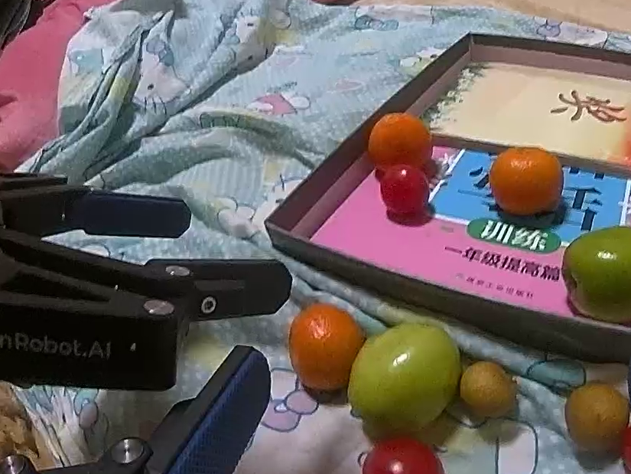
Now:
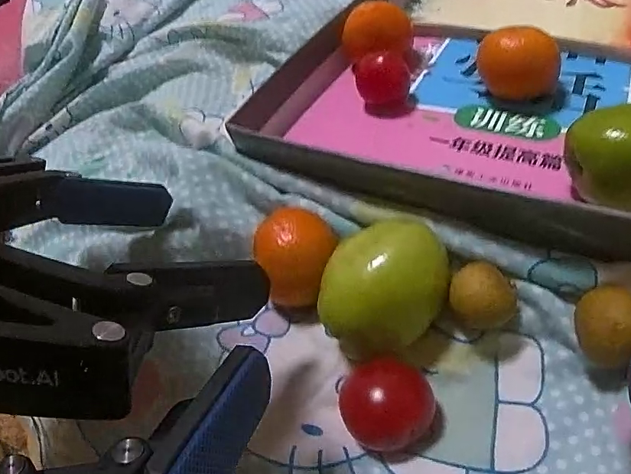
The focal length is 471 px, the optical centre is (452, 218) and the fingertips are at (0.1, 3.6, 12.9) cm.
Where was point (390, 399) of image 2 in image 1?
[406, 471]
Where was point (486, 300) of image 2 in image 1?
[490, 393]
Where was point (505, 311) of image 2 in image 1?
[507, 402]
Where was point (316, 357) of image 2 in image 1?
[341, 433]
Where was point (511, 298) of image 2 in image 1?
[512, 392]
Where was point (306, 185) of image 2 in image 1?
[337, 285]
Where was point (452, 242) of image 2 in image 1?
[464, 344]
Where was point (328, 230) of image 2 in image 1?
[357, 328]
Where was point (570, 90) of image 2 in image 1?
[570, 205]
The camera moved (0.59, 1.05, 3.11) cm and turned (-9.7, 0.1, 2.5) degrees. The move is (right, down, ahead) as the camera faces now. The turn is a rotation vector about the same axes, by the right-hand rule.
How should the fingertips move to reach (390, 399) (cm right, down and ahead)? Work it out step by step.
Same point in image 1: (406, 471)
Lens distortion: noticeable, but triangulation still works here
Corrected for the turn = (406, 471) rotated by (9.7, -0.1, -2.5) degrees = (417, 378)
Parallax in x = 417 - 390 = 27 px
Pixels from centre = 417 - 452 = -35 px
Depth = (focal length * move right - pixels from centre * move ahead) / parallax = (471 * 0.59 - (-35) * 3.11) / 27 = (277.89 - (-108.85)) / 27 = 386.74 / 27 = 14.3 cm
Right of the camera ~ -2.0 cm
Down from the camera ~ 5.8 cm
From the fingertips = (right, down, depth) - fingertips = (-2.0, 5.8, 14.3) - (0.1, 3.6, 12.9) = (-2.1, 2.2, 1.4) cm
Would closing now pinch that exact spot? no
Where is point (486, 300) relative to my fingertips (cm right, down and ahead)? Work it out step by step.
Same point in image 1: (490, 393)
Lens distortion: small
Corrected for the turn = (490, 393) rotated by (9.7, -0.1, -2.5) degrees = (493, 305)
Parallax in x = 493 - 486 = 7 px, too small to triangulate
Depth ~ 15.4 cm
Right of the camera = (x - centre x) * depth / focal length = (486 - 452) * 15.4 / 471 = 1.1 cm
Down from the camera = (y - centre y) * depth / focal length = (300 - 218) * 15.4 / 471 = 2.7 cm
From the fingertips = (right, down, depth) - fingertips = (1.1, 2.7, 15.4) - (0.1, 3.6, 12.9) = (1.0, -0.9, 2.5) cm
Would closing now pinch that exact spot? no
